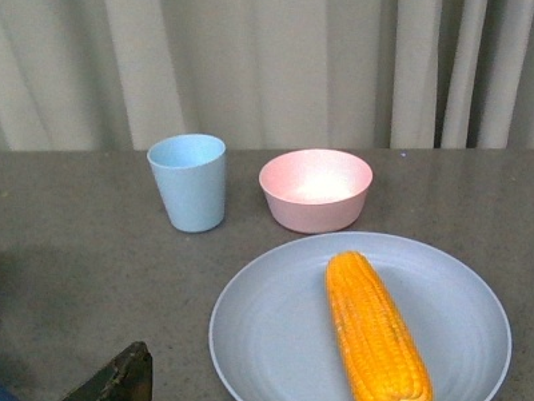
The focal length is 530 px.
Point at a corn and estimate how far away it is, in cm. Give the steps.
Location: (386, 372)
Opposite edges: (341, 351), (407, 329)
Size in pixels = sqrt((407 - 341)**2 + (351 - 329)**2) = 70 px
True size ~ 4.7 cm
Distance = focal length * true size / size in pixels = 530 * 4.7 / 70 = 35.6 cm
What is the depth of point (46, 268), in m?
0.49
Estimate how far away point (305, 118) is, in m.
0.69
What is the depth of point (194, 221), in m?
0.53
